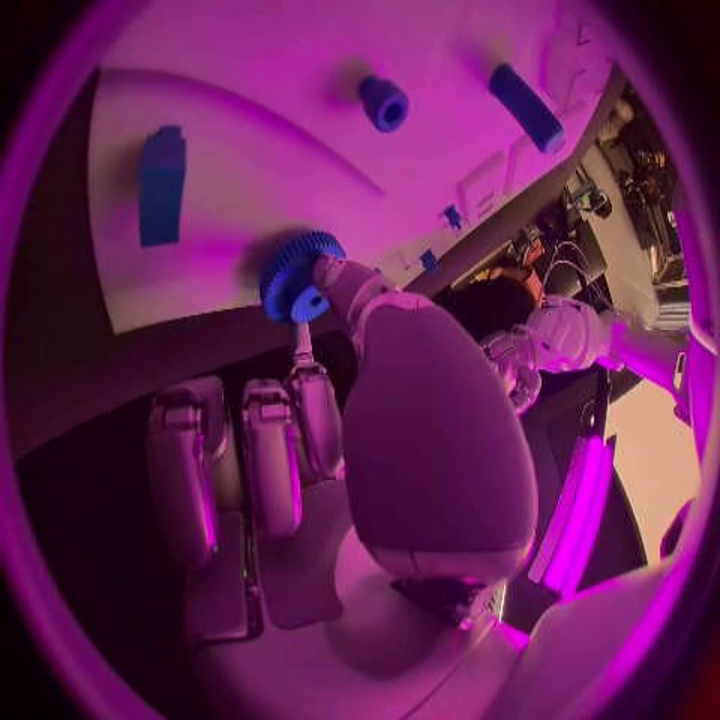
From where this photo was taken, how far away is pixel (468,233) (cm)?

28.1

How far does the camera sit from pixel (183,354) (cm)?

14.8

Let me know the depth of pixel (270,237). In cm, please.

10.1

